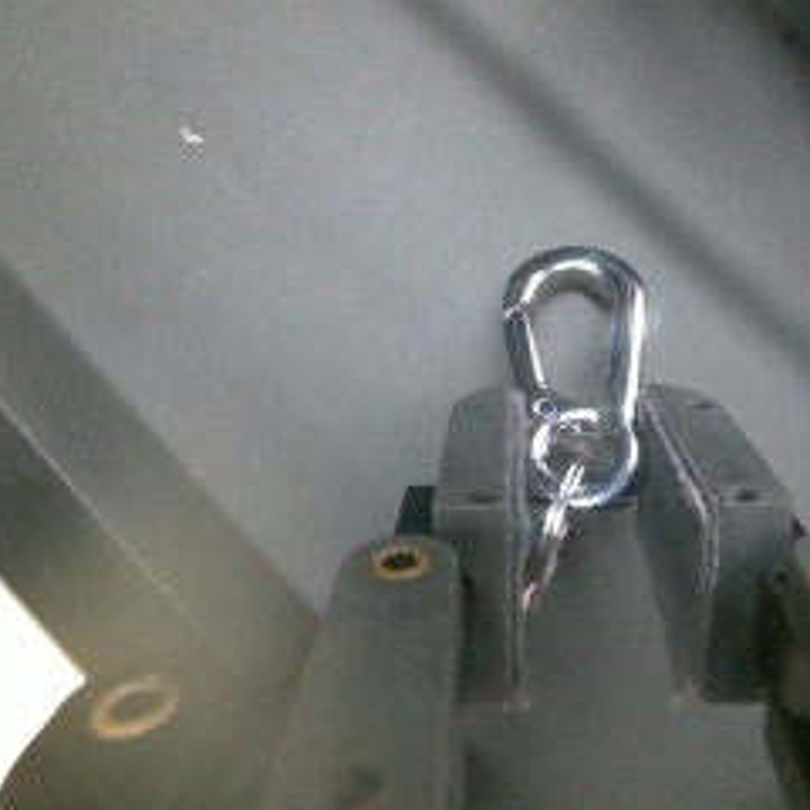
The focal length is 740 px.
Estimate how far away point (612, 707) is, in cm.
12.4
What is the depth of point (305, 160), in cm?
13.0
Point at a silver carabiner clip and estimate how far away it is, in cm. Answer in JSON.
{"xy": [568, 268], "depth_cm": 12.0}
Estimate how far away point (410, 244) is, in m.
0.129
